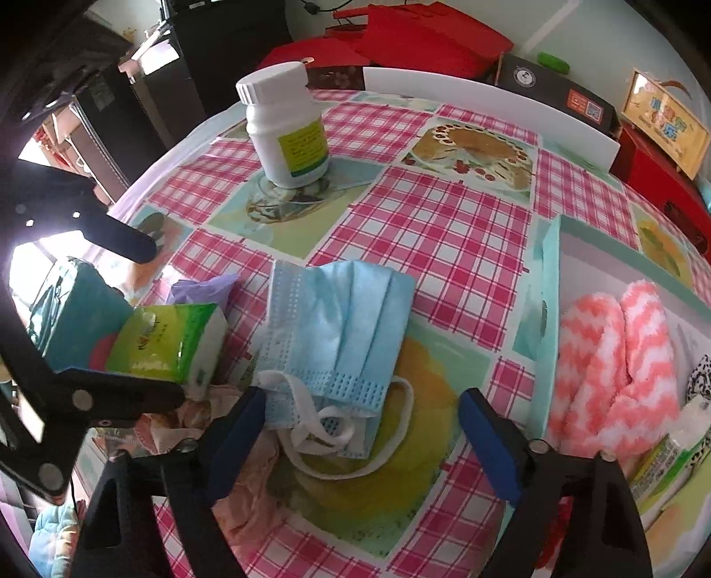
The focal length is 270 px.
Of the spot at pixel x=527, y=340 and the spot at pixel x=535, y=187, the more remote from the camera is the spot at pixel x=535, y=187.
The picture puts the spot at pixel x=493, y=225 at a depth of 16.8cm.
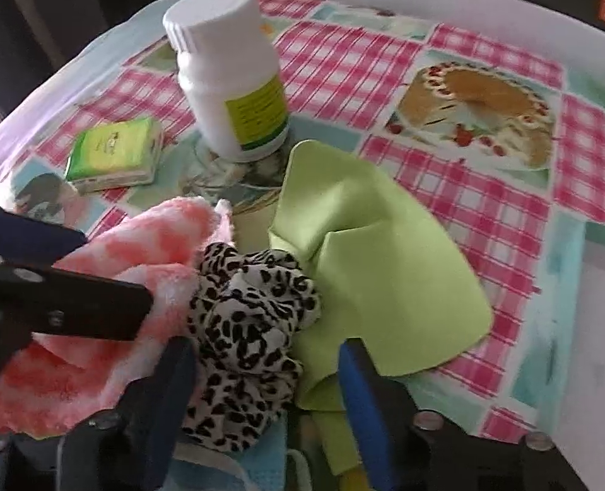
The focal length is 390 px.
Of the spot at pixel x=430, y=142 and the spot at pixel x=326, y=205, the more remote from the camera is the spot at pixel x=430, y=142.
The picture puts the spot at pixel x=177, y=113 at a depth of 28.0cm.
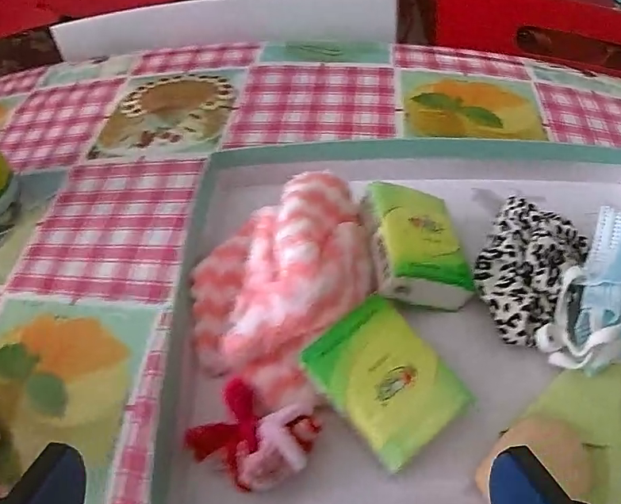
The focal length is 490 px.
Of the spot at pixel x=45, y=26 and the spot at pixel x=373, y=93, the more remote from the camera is the spot at pixel x=45, y=26.
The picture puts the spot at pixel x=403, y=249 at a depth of 22.3cm.
